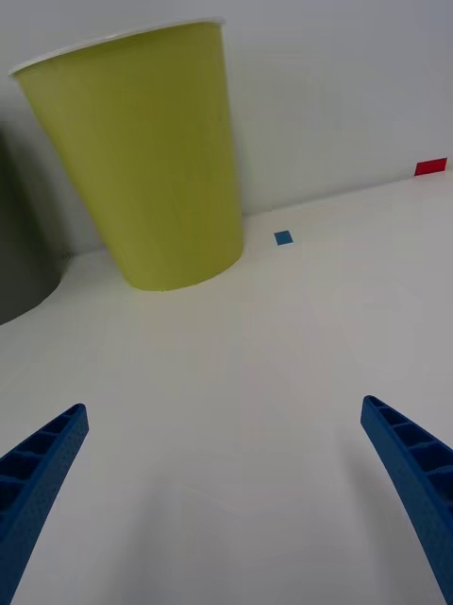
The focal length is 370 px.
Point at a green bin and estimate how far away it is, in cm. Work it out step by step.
Pixel: (152, 162)
Edges: (114, 35), (165, 290)
Span in the image = √((165 − 114)² + (290 − 35)²) = 260 px
Actual span ≈ 23.4 cm
Distance = focal length × actual span / span in the image = 370 × 23.4 / 260 = 33.3 cm
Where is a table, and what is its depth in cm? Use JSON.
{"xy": [284, 359], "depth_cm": 28.6}
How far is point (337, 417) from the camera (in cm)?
23.3
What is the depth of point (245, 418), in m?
0.25
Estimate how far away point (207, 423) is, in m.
0.25
